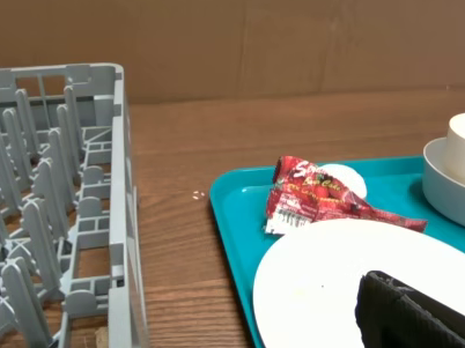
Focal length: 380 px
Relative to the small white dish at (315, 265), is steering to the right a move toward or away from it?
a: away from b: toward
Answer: b: toward
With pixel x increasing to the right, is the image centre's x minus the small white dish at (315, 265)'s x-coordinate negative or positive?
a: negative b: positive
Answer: a: negative
